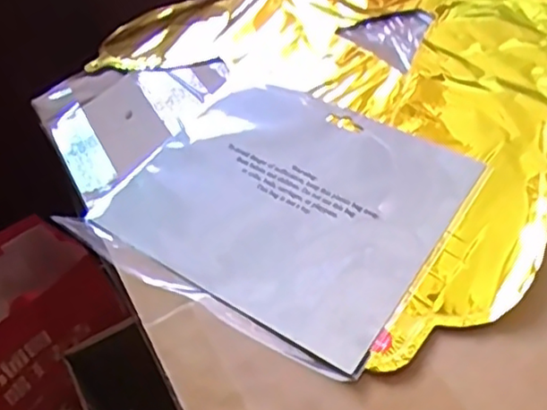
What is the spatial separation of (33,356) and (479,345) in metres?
0.682

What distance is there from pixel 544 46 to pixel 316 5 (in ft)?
0.610

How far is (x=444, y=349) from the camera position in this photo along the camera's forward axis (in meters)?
0.334

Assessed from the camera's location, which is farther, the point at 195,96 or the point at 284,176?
the point at 195,96

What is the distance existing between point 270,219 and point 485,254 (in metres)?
0.130

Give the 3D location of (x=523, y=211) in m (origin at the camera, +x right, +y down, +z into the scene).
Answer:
(0.147, 0.004, 0.374)

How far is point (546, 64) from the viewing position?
0.470 metres

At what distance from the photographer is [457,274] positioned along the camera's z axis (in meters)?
0.358

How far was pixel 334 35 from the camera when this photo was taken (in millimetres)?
520

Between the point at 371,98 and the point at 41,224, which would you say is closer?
the point at 371,98

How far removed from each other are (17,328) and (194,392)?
1.843 feet

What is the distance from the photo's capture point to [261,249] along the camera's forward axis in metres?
0.386

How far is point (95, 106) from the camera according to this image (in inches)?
19.34

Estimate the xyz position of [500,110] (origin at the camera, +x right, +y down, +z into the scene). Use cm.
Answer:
(15.8, -6.6, 44.1)

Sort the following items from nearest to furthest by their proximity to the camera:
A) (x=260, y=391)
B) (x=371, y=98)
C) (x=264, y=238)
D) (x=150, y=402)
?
(x=260, y=391) → (x=264, y=238) → (x=371, y=98) → (x=150, y=402)

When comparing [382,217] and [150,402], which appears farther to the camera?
[150,402]

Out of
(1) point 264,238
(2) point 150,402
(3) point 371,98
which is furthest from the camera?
(2) point 150,402

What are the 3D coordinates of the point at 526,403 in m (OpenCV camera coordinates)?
(0.123, 0.096, 0.309)

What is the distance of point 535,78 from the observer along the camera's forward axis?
46.4 cm

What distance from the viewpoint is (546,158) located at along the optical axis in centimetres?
40.6

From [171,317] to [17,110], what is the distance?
0.429 meters

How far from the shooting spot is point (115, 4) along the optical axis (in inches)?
33.36

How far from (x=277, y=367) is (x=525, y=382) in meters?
0.124
